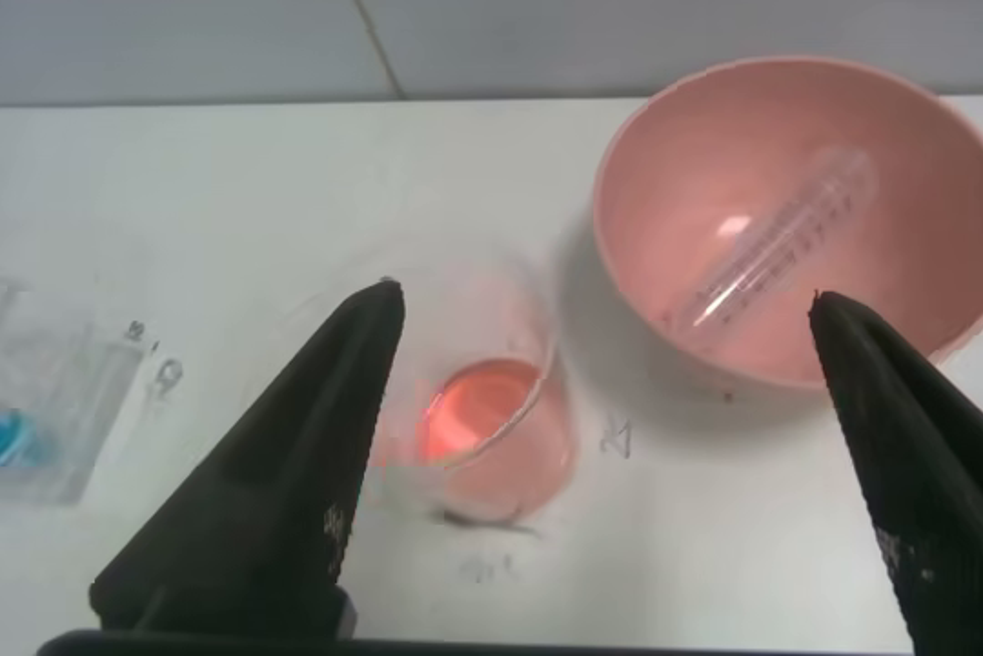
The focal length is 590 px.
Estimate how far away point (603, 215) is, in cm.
22.8
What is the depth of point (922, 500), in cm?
8.5
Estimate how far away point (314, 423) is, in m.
0.087
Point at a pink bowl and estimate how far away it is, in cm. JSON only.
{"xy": [925, 148], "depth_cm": 23.6}
